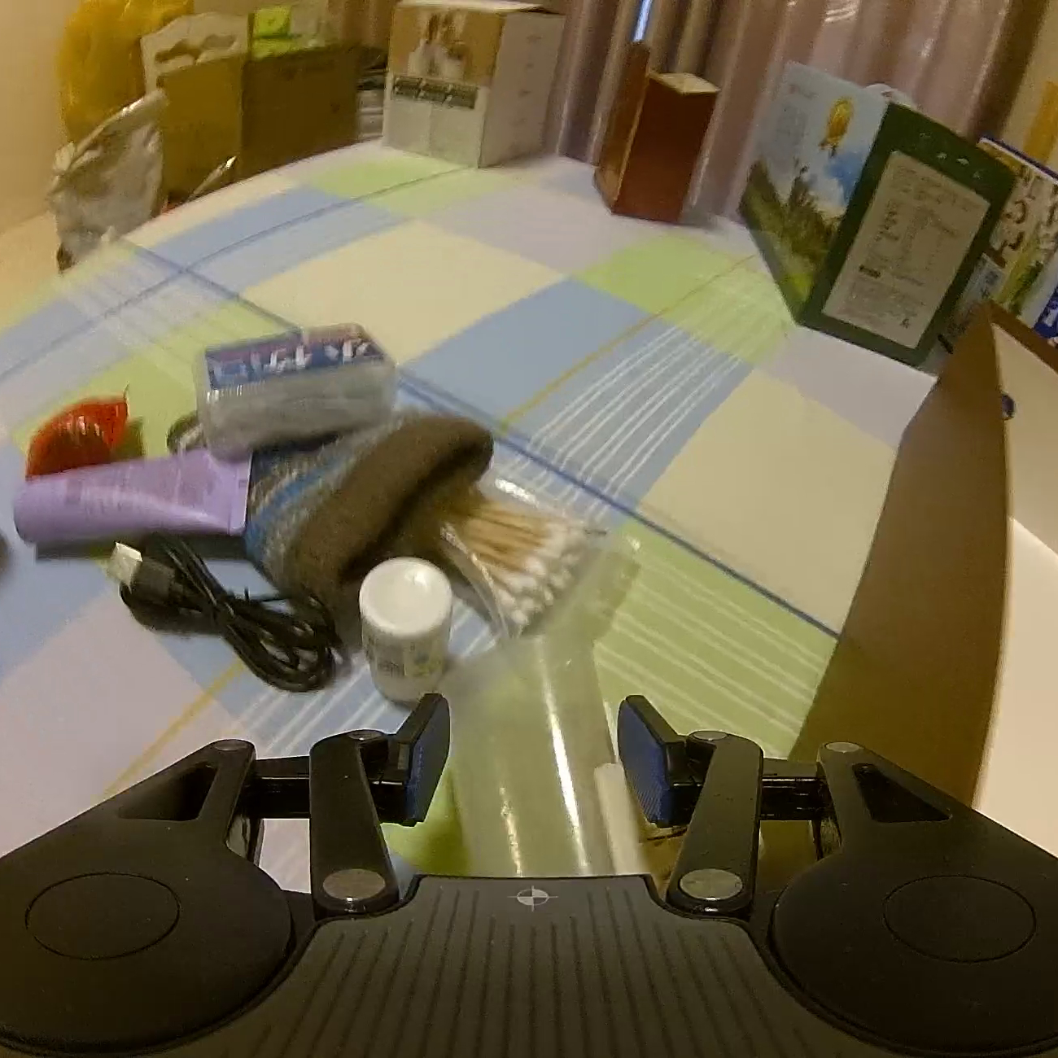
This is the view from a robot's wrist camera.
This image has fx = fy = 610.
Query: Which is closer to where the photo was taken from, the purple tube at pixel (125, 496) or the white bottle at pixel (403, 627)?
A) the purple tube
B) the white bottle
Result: B) the white bottle
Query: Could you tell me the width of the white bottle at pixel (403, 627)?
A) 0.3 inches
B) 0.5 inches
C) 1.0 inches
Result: C) 1.0 inches
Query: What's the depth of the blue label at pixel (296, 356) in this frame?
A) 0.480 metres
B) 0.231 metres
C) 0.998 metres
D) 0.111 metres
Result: B) 0.231 metres
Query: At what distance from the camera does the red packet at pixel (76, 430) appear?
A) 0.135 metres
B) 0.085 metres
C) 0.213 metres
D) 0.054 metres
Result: C) 0.213 metres
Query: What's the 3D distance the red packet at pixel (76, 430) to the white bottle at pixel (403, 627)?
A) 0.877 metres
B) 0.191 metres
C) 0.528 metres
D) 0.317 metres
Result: B) 0.191 metres
